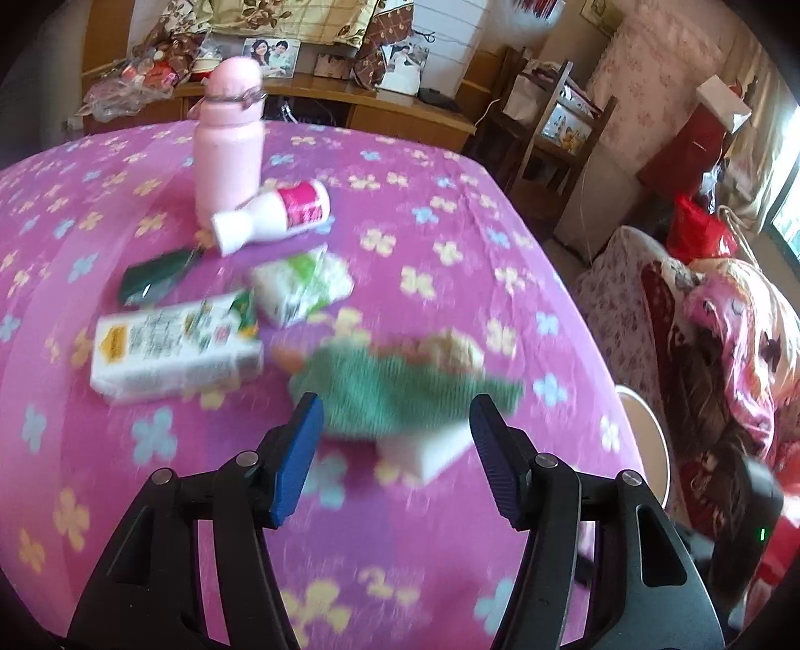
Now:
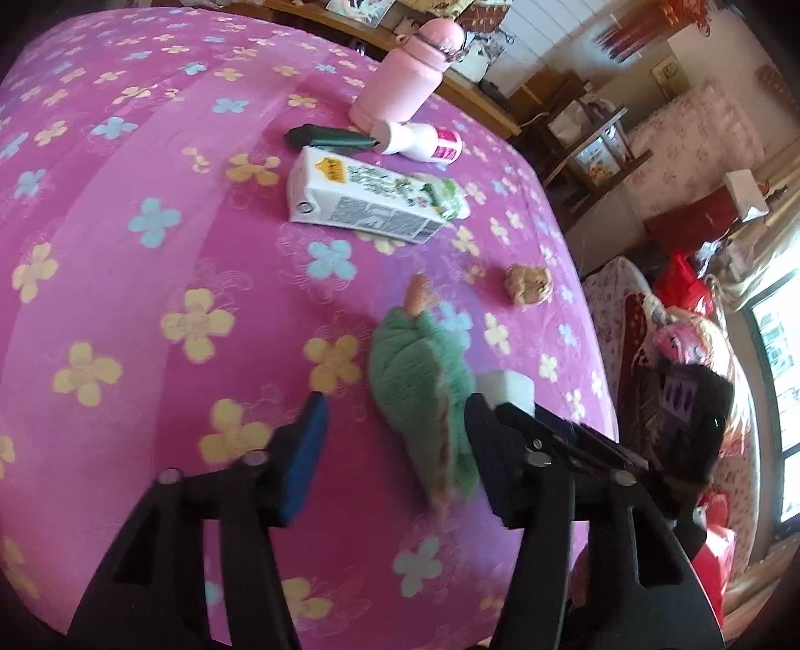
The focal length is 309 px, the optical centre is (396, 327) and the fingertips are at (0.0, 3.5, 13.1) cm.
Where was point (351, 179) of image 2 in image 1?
[131, 347]
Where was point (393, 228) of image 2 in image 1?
[203, 378]
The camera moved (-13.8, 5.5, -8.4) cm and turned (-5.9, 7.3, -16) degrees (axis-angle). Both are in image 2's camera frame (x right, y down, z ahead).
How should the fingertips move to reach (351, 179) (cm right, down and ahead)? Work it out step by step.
Match in image 1: (131, 347)
Lens distortion: too large to triangulate
Depth by eye ≈ 19.4 cm
Right of the camera ≈ -3.1 cm
Down from the camera ≈ -10.2 cm
From the fingertips = (right, down, depth) − fingertips = (-3.1, -10.2, 19.4) − (0.0, 3.5, 13.1) = (-3.1, -13.7, 6.3) cm
Between the fingers? no
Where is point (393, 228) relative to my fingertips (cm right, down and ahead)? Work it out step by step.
Match in image 1: (203, 378)
Lens distortion: too large to triangulate
Depth by eye ≈ 23.0 cm
Right of the camera ≈ -0.2 cm
Down from the camera ≈ -7.6 cm
From the fingertips = (right, down, depth) − fingertips = (-0.2, -7.6, 23.0) − (0.0, 3.5, 13.1) = (-0.2, -11.1, 9.9) cm
Between the fingers? no
